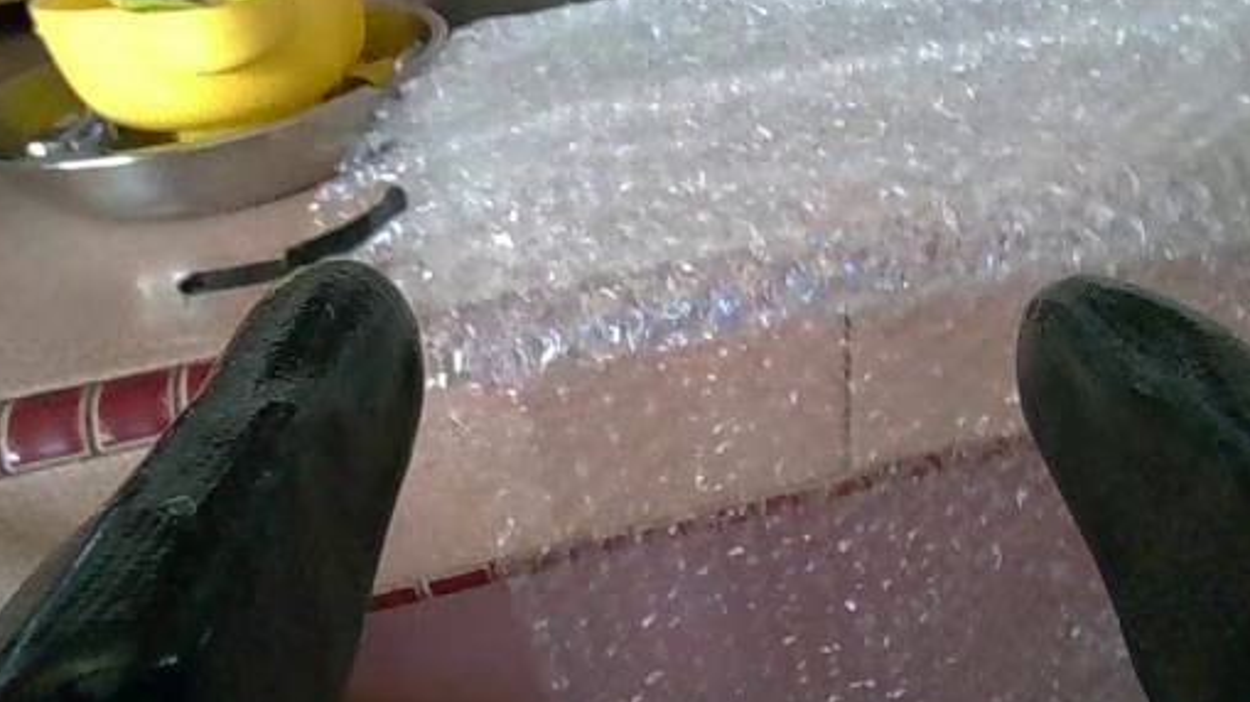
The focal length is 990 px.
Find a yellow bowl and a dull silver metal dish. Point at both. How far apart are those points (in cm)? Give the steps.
Yellow bowl: at (251, 60), depth: about 32.2 cm
Dull silver metal dish: at (141, 177), depth: about 29.5 cm
Difference in the image plane: about 4.7 cm
Depth difference = 32.2 - 29.5 = 2.7 cm
Total distance = sqrt(difference in the image plane^2 + depth difference^2) = sqrt(4.7^2 + 2.7^2) = 5.4 cm
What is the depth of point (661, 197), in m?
0.268
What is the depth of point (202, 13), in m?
0.300
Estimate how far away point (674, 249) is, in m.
0.254
